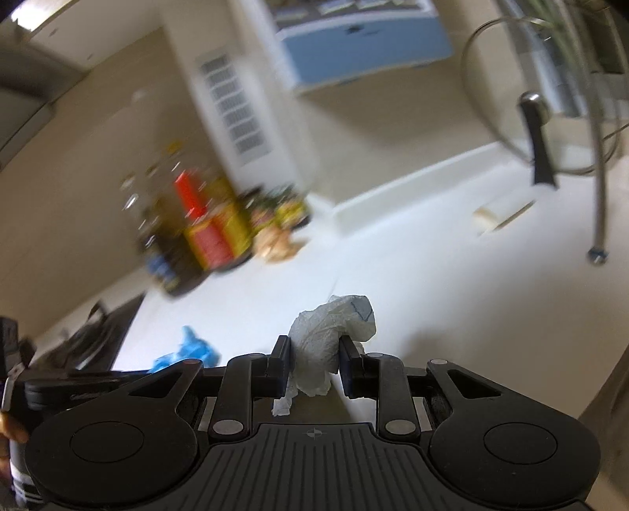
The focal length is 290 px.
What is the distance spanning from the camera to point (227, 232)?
583 millimetres

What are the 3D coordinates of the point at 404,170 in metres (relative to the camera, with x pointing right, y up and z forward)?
(0.175, 0.193, 0.521)

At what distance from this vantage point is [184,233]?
1.971 ft

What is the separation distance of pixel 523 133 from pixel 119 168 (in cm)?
104.8

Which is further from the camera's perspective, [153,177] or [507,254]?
[153,177]

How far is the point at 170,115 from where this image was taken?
2.180ft

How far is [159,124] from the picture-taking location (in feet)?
2.187

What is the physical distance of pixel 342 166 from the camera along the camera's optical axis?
490 millimetres

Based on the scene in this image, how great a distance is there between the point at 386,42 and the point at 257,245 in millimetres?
442

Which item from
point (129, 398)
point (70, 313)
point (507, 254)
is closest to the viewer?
point (129, 398)

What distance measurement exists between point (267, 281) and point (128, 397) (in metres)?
0.441

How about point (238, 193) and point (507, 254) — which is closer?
point (507, 254)

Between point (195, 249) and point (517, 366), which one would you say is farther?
point (195, 249)

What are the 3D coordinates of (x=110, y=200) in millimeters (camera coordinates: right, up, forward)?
(-598, 209, 703)

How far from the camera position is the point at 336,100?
0.443 metres

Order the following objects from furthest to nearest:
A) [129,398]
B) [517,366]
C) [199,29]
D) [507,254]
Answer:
1. [199,29]
2. [507,254]
3. [517,366]
4. [129,398]

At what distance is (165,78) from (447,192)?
786 millimetres

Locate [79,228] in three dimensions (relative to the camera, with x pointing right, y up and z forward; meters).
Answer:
(-0.725, 0.133, 0.696)

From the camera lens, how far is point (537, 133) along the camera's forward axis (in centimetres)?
35.4

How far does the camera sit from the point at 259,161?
0.665 m

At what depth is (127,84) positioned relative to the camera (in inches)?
23.20

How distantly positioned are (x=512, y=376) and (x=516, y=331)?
0.050 m

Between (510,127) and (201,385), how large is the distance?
2.442 feet
